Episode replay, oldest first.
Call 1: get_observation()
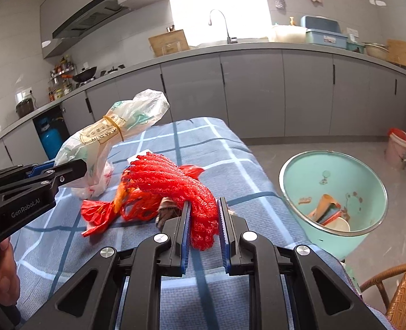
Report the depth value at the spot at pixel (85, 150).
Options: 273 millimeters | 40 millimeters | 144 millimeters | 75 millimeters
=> 144 millimeters
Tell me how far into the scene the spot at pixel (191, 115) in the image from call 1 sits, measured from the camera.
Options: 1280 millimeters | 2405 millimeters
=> 1280 millimeters
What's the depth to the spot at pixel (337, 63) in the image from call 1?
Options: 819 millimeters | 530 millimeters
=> 819 millimeters
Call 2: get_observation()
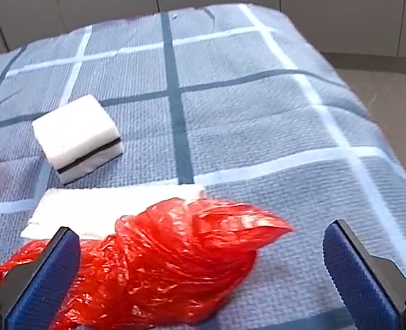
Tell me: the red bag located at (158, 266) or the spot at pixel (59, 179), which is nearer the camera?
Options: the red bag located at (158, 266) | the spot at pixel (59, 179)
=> the red bag located at (158, 266)
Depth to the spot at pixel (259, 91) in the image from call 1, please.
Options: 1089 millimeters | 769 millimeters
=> 1089 millimeters
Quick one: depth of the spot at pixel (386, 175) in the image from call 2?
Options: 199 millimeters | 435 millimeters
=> 199 millimeters
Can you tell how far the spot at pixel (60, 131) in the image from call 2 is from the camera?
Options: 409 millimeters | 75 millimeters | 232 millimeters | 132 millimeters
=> 232 millimeters
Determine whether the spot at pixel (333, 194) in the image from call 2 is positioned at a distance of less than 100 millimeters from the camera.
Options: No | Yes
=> No
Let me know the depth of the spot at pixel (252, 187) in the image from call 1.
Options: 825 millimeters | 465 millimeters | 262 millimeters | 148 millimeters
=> 262 millimeters
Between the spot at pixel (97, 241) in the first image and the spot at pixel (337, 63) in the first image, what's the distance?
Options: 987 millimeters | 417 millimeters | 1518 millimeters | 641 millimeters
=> 1518 millimeters
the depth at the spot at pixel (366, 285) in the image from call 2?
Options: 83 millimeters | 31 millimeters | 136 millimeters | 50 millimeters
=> 83 millimeters
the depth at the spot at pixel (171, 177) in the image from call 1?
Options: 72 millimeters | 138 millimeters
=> 138 millimeters
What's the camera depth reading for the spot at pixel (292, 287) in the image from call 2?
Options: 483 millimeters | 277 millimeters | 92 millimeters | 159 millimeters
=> 159 millimeters
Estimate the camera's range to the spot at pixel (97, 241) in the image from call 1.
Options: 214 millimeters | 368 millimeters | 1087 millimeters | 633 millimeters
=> 214 millimeters
